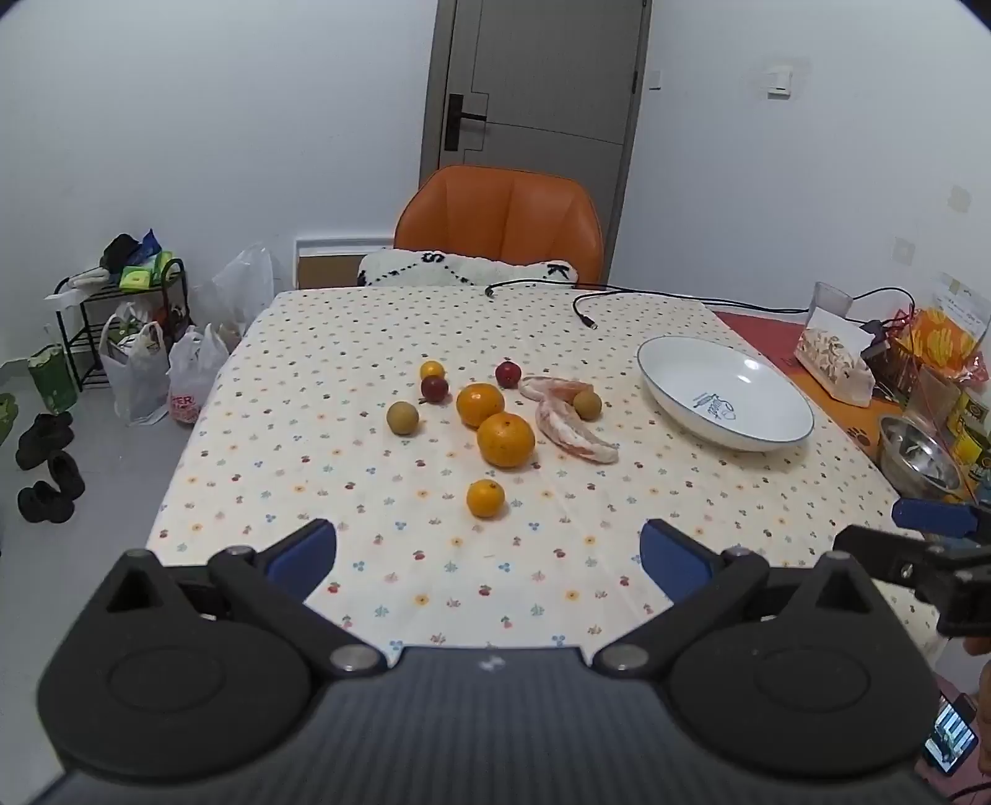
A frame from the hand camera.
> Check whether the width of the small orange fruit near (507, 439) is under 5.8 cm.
yes
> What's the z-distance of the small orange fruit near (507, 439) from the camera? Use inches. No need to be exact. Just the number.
13
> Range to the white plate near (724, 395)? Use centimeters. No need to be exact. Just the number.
48
